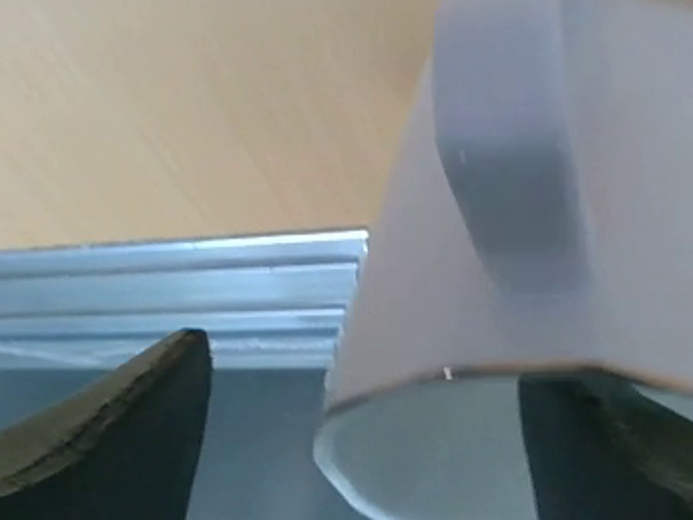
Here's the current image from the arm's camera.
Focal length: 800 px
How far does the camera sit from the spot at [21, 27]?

about 22.4 cm

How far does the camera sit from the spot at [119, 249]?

about 31.0 cm

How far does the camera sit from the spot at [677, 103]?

about 13.3 cm

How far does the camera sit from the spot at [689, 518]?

about 6.4 cm

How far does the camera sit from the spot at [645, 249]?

about 11.1 cm

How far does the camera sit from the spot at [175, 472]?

about 13.1 cm

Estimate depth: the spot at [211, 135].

about 24.6 cm

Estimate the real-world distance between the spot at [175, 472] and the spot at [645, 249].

about 8.1 cm

